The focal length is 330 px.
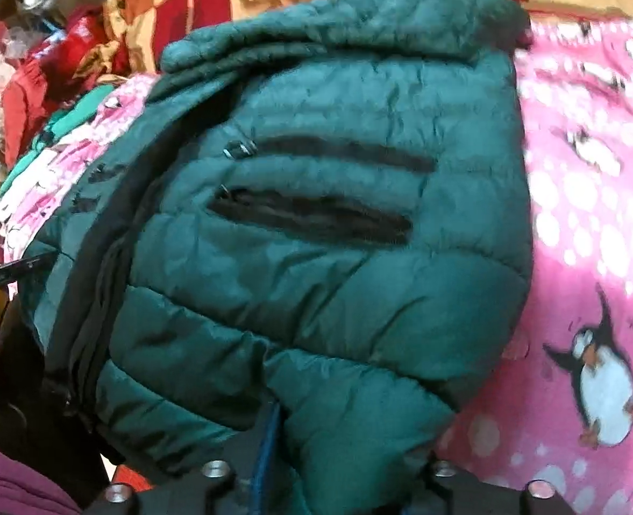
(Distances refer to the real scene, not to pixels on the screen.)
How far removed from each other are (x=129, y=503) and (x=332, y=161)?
0.156 metres

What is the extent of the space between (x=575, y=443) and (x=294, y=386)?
0.111 meters

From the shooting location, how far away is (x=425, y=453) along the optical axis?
7.1 cm

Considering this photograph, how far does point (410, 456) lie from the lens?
0.069 metres

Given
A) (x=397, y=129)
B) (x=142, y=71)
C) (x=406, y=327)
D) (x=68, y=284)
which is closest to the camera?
(x=406, y=327)

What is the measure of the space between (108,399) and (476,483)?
18.7 cm

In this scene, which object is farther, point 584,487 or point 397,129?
point 397,129

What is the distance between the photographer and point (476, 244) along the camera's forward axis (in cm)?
10.0

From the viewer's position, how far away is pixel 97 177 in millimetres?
309

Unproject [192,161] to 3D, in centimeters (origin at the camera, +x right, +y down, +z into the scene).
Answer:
(-8.5, -6.9, 21.4)

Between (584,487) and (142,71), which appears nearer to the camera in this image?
(584,487)

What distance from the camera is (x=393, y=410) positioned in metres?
0.076

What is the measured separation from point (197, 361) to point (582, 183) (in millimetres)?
211

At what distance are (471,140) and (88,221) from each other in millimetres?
282

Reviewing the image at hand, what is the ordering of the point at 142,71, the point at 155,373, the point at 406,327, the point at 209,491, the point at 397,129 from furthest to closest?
the point at 142,71
the point at 397,129
the point at 155,373
the point at 406,327
the point at 209,491

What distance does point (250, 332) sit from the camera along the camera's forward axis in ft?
0.398

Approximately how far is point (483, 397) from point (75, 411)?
0.242 m

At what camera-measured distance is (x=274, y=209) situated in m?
0.150

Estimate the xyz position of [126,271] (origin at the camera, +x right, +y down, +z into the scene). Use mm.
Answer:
(-117, 4, 182)

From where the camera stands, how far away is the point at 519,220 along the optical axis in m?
0.106

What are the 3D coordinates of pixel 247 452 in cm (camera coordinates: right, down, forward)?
(-1.9, 5.2, 7.7)

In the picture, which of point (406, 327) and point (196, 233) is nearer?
point (406, 327)

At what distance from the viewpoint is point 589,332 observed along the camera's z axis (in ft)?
0.323
